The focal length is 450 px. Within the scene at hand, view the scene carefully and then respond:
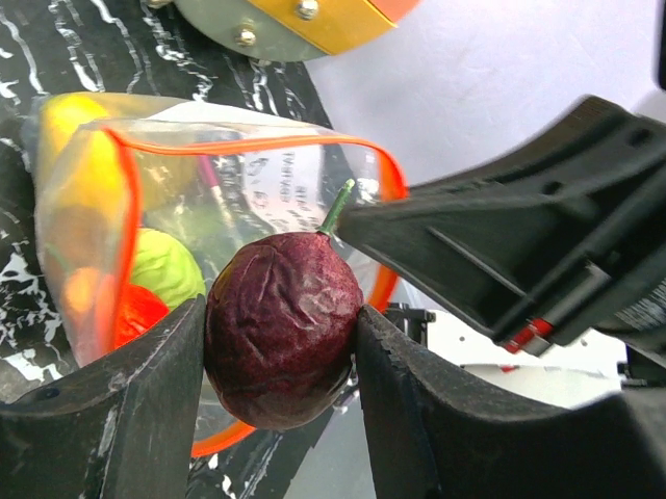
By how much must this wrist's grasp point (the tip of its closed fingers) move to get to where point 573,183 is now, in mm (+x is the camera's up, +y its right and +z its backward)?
(44, 105, -25)

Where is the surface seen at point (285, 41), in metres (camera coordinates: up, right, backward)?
(0.225, -0.052, -0.483)

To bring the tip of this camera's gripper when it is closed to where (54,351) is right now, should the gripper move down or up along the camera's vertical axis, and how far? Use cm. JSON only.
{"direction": "down", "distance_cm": 5.7}

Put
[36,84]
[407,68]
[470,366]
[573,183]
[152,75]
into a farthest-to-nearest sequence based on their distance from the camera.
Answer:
[407,68]
[470,366]
[152,75]
[36,84]
[573,183]

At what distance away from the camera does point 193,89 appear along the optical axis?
0.465m

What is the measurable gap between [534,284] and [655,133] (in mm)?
67

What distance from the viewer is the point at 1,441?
29 millimetres

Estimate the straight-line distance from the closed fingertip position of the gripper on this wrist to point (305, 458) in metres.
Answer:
0.458

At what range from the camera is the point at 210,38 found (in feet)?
1.628

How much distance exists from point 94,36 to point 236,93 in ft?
0.575

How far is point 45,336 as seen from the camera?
312mm

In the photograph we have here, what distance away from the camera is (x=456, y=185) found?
19.6 cm

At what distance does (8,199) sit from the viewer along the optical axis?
30.3cm

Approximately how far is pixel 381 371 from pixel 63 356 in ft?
1.052

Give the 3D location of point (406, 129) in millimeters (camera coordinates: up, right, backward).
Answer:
(182, 109, -698)

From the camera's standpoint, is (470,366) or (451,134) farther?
(451,134)

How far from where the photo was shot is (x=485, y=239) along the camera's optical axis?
19.0cm

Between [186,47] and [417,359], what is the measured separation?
476 mm

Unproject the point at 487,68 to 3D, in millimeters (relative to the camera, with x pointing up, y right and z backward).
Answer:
(238, 200, -612)

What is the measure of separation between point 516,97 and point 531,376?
360 mm

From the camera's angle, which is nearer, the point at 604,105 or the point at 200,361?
the point at 200,361

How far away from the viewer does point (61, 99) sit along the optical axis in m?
0.265

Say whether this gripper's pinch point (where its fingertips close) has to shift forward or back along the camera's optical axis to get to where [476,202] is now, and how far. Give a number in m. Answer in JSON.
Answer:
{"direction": "forward", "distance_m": 0.032}

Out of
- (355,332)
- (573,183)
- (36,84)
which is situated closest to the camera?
(355,332)

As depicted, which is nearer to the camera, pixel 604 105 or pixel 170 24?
pixel 604 105

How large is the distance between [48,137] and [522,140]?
585mm

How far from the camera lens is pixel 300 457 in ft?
1.771
